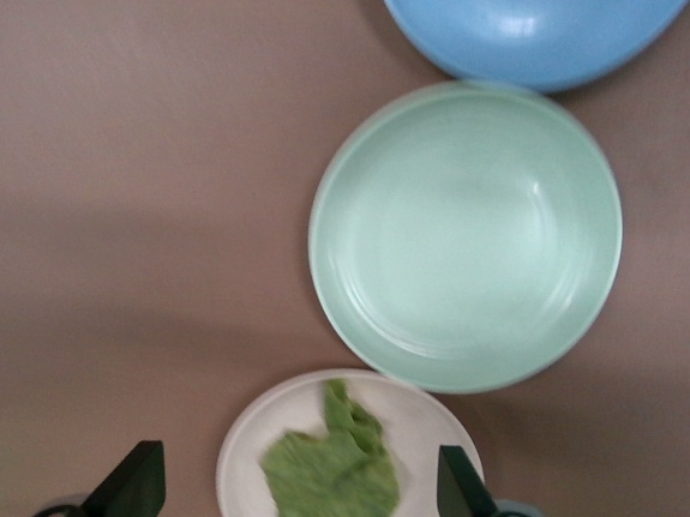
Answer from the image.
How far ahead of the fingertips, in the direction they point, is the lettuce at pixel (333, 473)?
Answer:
17.4 cm.
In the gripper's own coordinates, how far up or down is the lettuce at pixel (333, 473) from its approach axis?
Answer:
Down by 8.9 cm.
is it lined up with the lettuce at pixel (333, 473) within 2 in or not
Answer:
No.
